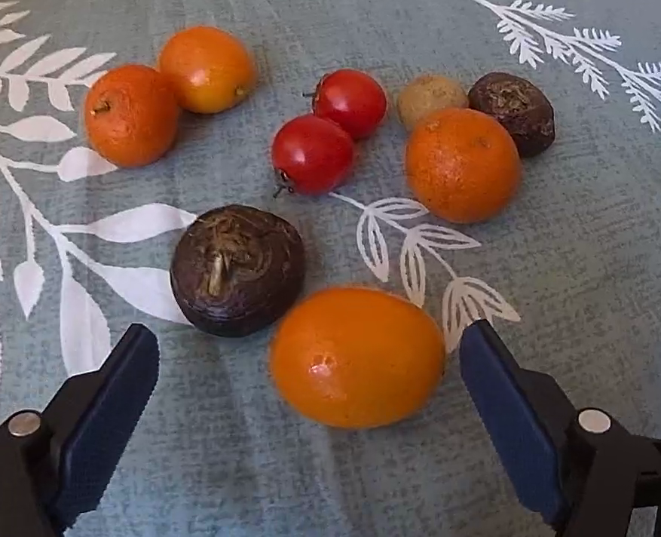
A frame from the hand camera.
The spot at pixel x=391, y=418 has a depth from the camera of 0.11 m.
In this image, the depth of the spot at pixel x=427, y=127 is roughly 0.14 m.
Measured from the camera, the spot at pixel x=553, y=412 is 0.08 m away.
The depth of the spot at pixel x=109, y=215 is 0.16 m.
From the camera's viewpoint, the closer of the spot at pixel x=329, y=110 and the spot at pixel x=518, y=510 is the spot at pixel x=518, y=510.
